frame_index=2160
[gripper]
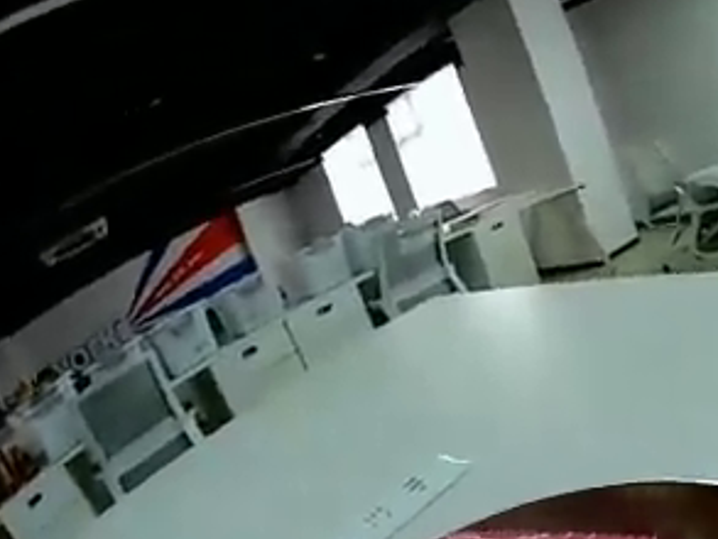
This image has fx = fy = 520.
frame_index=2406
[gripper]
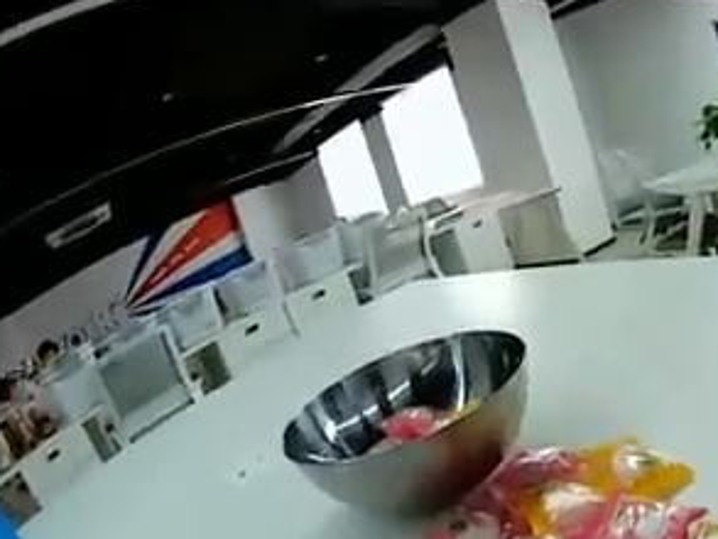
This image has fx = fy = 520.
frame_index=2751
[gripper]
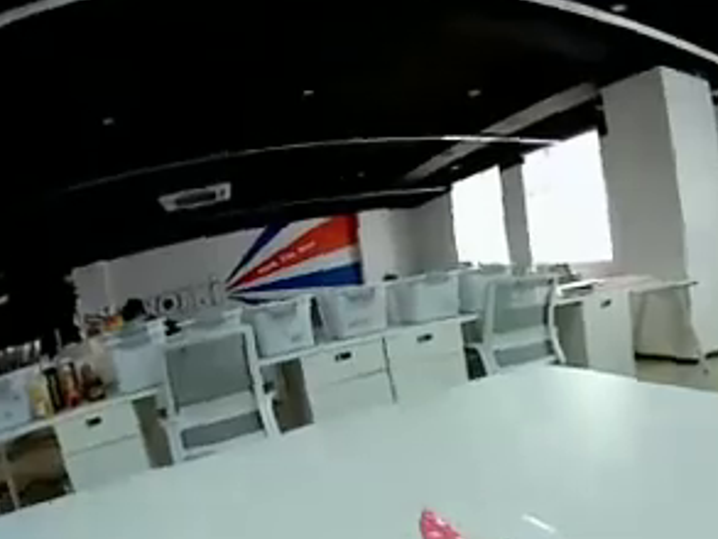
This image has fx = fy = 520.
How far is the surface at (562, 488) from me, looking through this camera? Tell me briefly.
Somewhere near 1.5 feet.

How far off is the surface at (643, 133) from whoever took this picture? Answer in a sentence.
It's roughly 12.3 feet from the lens.

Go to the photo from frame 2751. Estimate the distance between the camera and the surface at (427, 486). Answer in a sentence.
The depth is 1.8 feet.

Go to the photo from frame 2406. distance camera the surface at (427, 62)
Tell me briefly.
Around 18.4 feet.

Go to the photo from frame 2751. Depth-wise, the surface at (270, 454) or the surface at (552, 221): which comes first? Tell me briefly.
Looks like the surface at (270, 454).

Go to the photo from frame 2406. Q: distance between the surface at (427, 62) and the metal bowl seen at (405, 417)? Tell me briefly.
About 19.1 feet, straight-line.

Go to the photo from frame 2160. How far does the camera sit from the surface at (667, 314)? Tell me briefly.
1.6 feet.

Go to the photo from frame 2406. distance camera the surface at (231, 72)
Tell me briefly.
Around 14.0 feet.

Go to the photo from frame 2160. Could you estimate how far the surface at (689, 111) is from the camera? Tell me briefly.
Maybe 12.2 feet.

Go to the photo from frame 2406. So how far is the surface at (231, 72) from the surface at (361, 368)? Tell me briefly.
roughly 14.4 feet

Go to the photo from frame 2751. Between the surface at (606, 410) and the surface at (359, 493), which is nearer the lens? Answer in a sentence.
The surface at (359, 493) is the nearer one.

